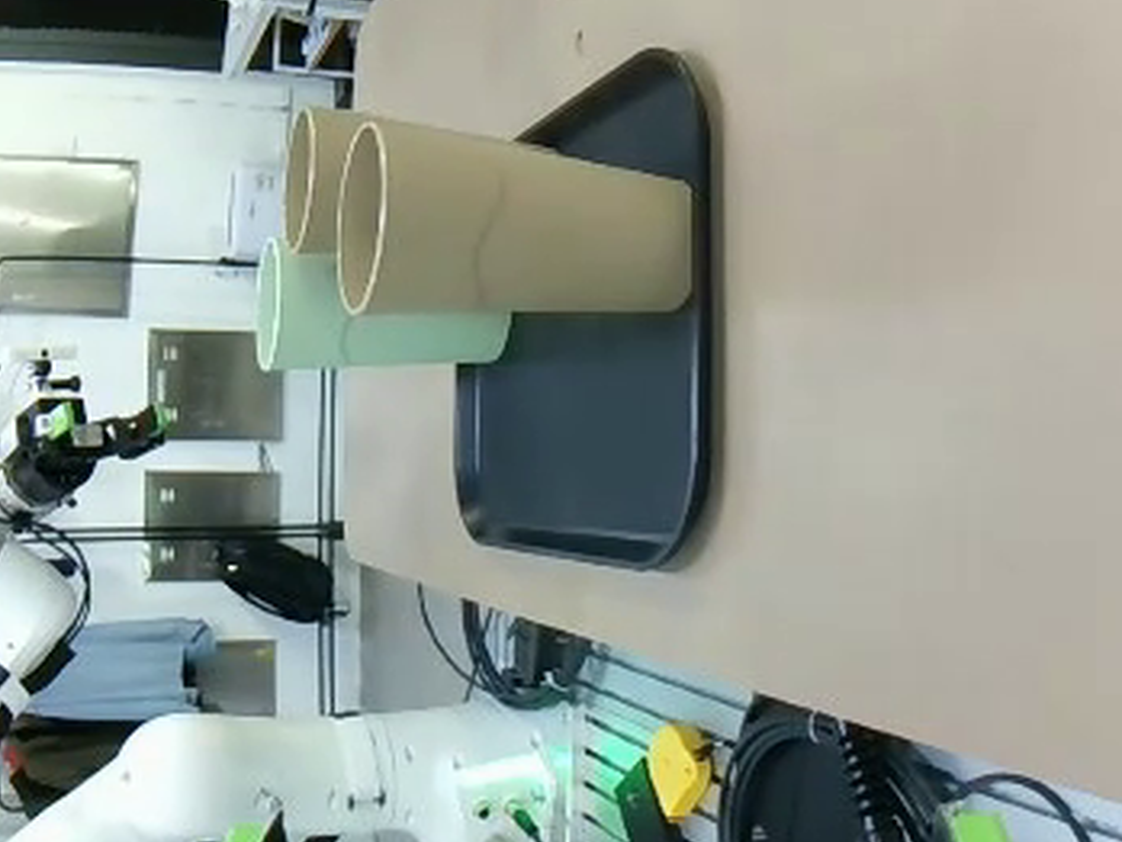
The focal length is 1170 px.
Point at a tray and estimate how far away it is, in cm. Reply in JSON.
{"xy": [586, 425], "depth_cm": 65.9}
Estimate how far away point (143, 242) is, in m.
4.12
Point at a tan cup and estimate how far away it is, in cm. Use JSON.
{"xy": [458, 223], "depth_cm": 47.7}
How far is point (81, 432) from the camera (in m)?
0.99
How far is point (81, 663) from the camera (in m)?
3.98
